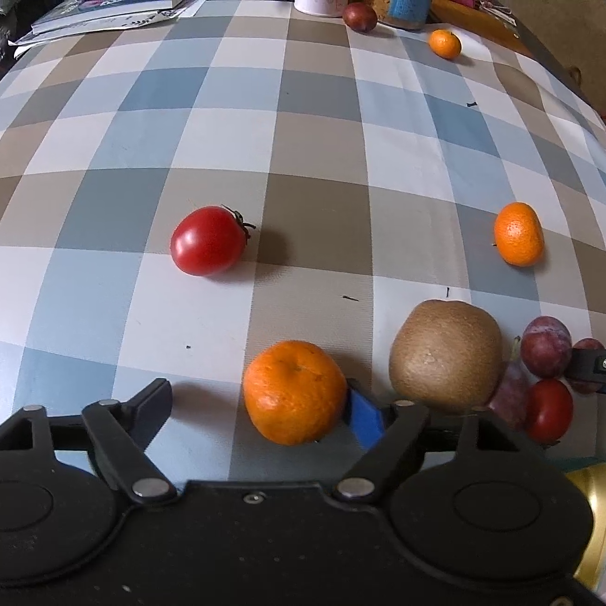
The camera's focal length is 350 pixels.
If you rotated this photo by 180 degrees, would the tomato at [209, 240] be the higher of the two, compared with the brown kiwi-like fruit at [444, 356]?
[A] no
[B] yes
[A]
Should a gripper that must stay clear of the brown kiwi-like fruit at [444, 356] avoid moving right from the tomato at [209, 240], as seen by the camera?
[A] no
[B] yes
[B]
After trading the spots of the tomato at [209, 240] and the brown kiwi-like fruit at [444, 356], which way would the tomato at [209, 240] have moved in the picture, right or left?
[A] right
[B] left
[A]
